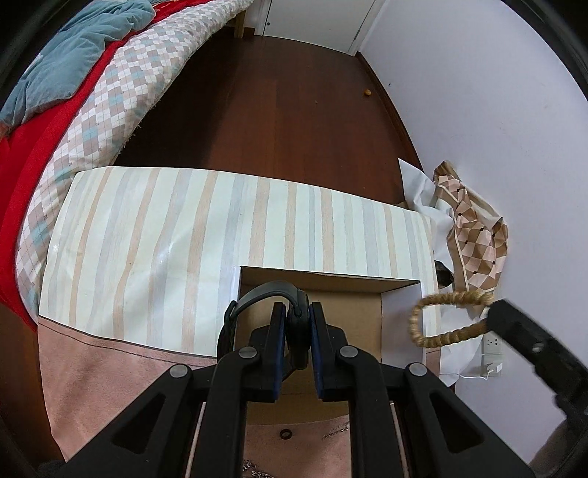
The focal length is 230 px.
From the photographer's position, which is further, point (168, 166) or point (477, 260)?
point (168, 166)

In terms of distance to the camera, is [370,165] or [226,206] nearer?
[226,206]

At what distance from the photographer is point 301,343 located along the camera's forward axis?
0.347 feet

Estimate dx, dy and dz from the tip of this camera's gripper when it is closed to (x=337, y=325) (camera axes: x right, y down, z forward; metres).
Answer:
(0.046, 0.051, 0.109)

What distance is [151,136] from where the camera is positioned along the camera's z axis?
2.381 feet

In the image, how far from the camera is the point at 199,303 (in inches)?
8.27

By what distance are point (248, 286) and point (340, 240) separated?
127mm

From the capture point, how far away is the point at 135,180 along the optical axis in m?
0.227

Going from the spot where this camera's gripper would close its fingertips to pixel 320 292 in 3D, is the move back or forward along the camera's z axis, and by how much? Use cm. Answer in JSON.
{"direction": "forward", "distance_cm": 11.5}

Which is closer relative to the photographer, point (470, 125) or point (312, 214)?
point (312, 214)

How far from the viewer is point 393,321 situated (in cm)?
23.3

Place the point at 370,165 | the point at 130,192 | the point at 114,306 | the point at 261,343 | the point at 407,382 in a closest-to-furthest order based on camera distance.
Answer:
the point at 407,382
the point at 261,343
the point at 114,306
the point at 130,192
the point at 370,165

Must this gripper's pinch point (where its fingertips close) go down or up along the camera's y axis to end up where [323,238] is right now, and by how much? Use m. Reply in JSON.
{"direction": "up", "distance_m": 0.048}

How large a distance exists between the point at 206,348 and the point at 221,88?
1226 mm

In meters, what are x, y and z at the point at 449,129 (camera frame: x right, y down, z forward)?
(0.718, -0.558, 0.762)

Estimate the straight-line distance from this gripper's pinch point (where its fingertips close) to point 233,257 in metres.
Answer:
0.125

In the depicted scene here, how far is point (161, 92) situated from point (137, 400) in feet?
1.799

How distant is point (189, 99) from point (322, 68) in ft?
3.262

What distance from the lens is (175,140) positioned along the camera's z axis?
750mm

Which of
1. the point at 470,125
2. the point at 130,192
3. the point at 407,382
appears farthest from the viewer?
the point at 470,125

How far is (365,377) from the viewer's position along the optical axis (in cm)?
6.4

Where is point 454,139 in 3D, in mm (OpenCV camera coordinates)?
(719, -501, 746)

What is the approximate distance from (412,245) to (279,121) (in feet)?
2.896

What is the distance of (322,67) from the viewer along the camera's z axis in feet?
4.103

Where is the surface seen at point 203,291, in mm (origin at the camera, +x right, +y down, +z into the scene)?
(-95, 43, 215)

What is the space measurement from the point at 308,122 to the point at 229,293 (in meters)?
1.005

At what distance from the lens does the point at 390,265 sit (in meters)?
0.286
